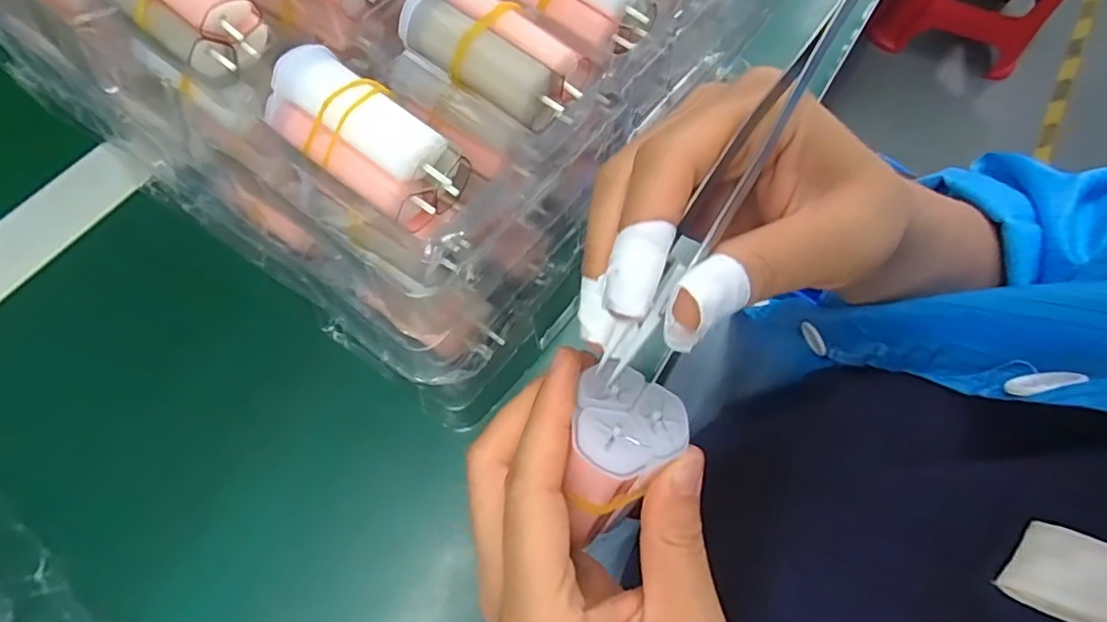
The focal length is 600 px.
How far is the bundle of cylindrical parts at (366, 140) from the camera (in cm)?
19.7
